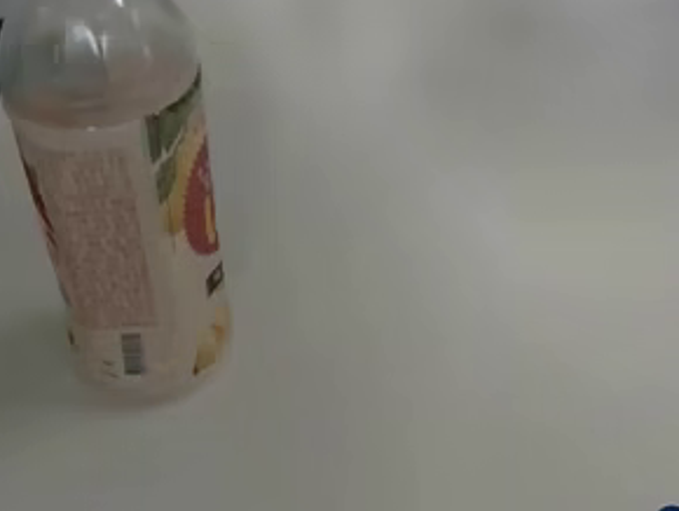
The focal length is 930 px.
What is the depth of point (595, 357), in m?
0.408
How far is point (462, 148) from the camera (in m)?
0.516
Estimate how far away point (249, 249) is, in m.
0.453
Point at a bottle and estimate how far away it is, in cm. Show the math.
Pixel: (104, 94)
Edge pixels: (20, 149), (200, 98)
Size in pixels = √((200 − 20)² + (149 − 98)²) = 187 px
Real size ≈ 6.3 cm
Distance = focal length × real size ÷ size in pixels = 930 × 6.3 ÷ 187 = 31.3 cm
